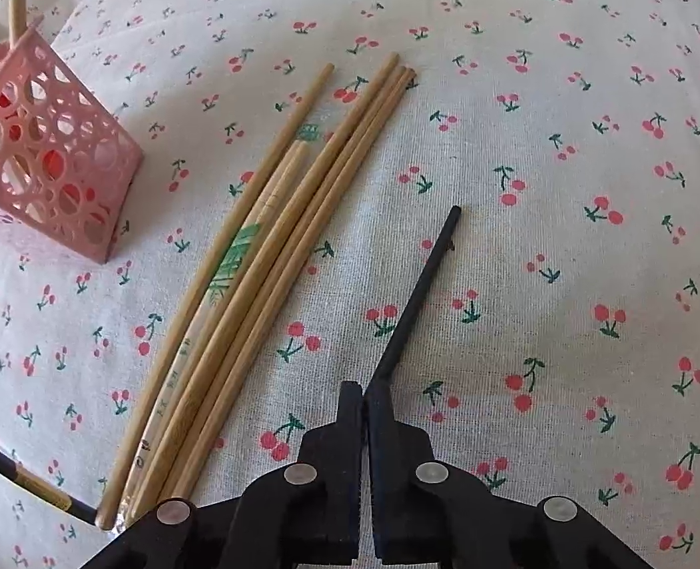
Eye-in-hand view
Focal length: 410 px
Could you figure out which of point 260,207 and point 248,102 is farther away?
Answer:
Point 248,102.
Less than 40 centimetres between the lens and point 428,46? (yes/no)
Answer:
Yes.
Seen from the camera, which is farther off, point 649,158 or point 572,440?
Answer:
Point 649,158.
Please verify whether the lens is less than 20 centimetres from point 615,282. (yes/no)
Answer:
Yes.
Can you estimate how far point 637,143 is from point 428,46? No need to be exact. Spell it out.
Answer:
Eleven centimetres.
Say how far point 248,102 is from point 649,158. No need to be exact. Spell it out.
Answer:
Nineteen centimetres.
